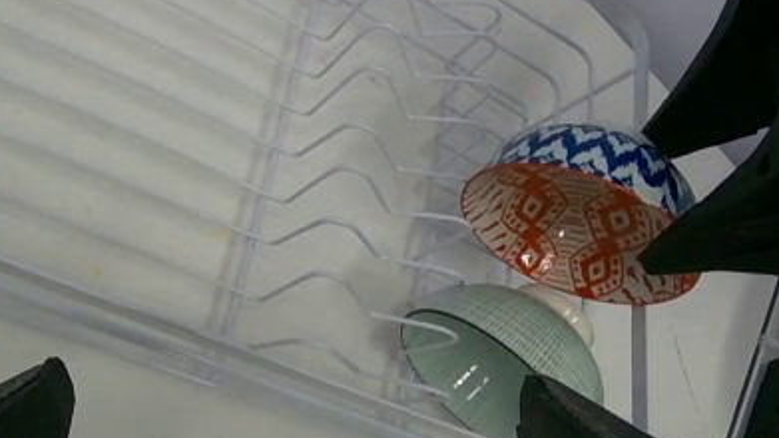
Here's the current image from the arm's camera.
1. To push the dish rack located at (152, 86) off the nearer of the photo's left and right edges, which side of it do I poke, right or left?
right
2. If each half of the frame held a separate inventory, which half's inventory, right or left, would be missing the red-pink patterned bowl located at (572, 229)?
left
